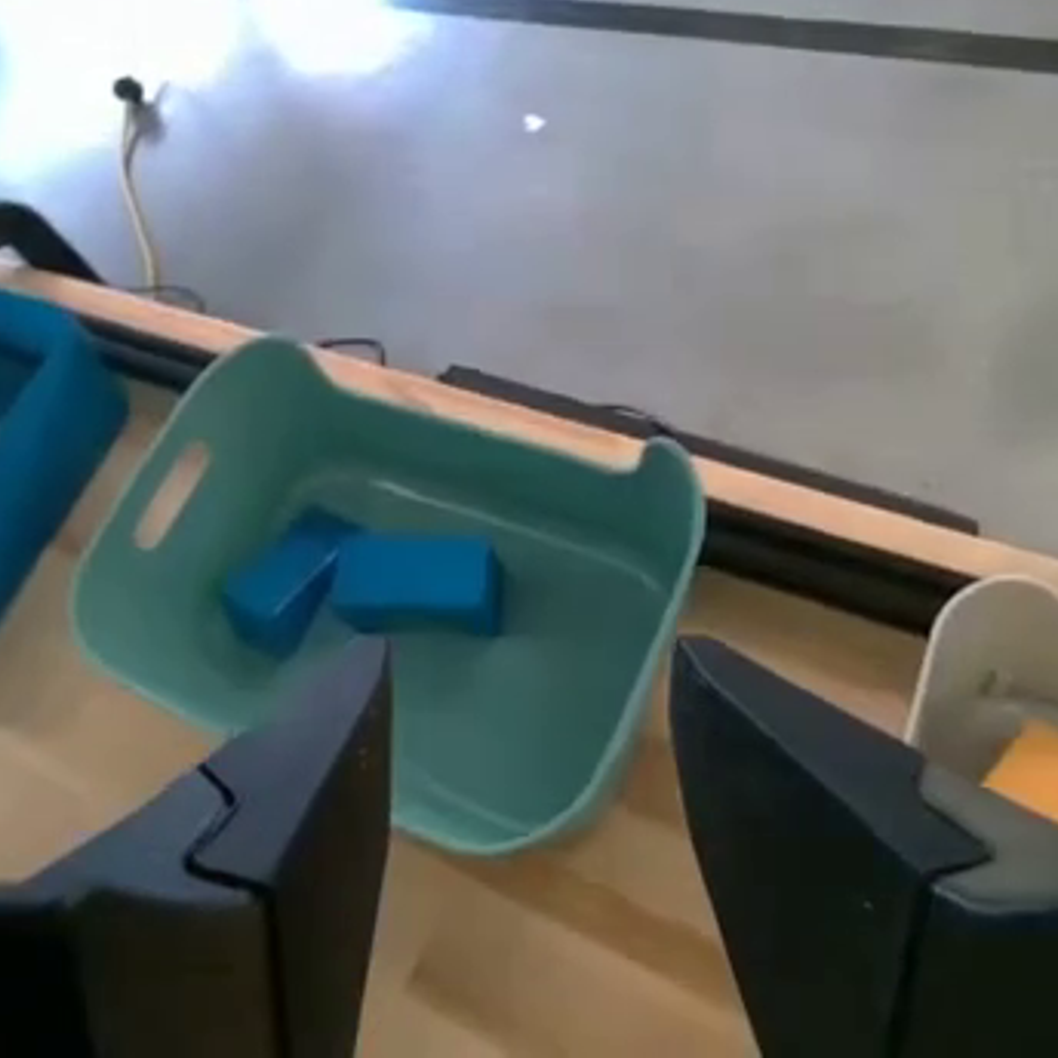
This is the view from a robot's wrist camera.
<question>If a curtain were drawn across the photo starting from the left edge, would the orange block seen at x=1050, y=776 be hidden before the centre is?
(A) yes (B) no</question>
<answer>B</answer>
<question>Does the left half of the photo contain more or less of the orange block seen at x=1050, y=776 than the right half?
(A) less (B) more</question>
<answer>A</answer>
